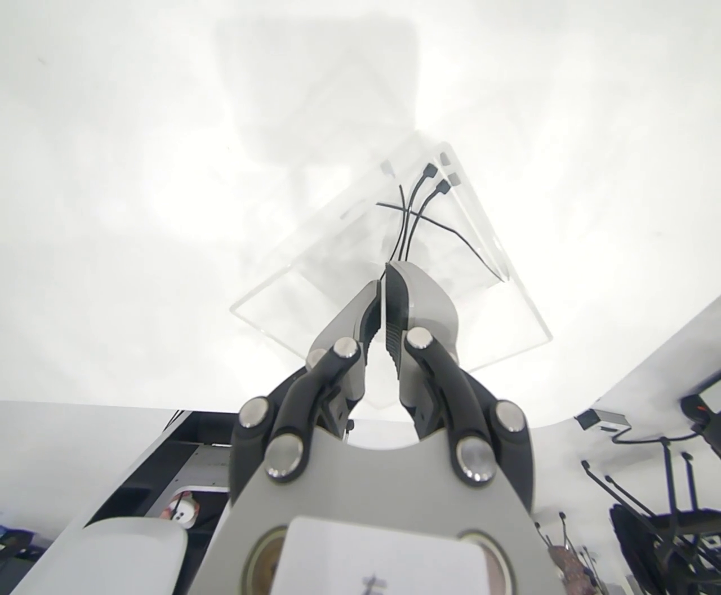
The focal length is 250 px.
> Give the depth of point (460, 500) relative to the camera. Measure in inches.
2.0 inches.
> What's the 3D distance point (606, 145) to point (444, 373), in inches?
4.4 inches.
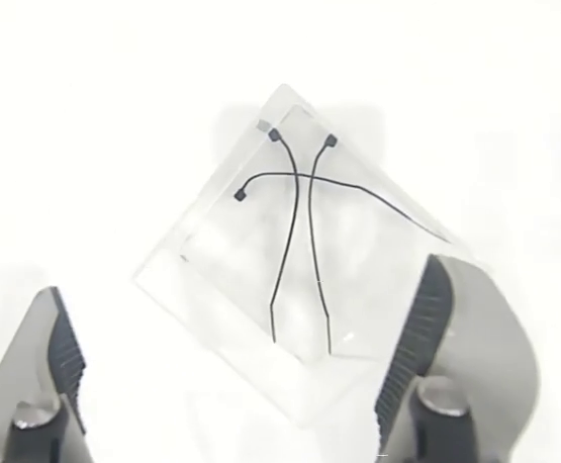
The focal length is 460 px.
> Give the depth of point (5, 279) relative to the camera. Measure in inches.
8.7 inches.
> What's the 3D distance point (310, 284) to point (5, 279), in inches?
6.3 inches.
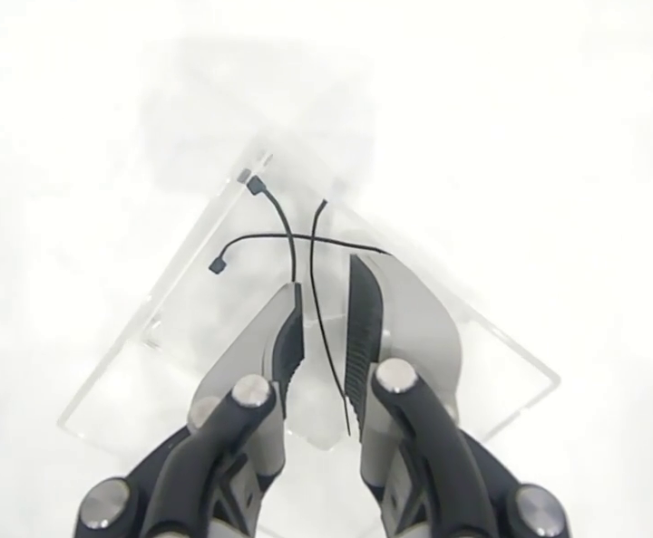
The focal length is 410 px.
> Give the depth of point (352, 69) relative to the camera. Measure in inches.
4.5 inches.
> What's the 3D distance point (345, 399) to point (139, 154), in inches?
4.4 inches.
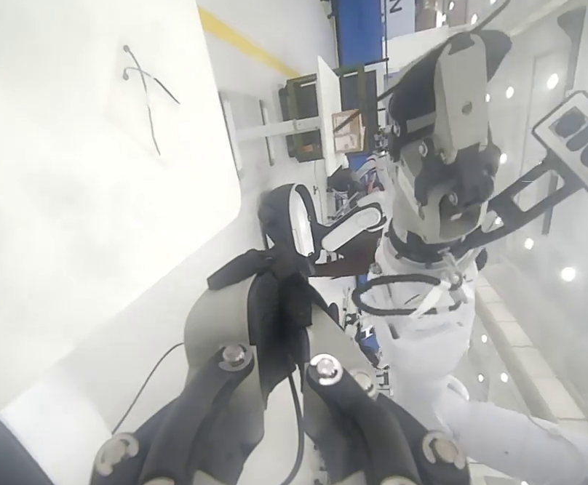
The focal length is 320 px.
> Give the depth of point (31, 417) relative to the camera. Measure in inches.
17.9 inches.
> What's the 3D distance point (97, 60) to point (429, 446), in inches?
14.6 inches.
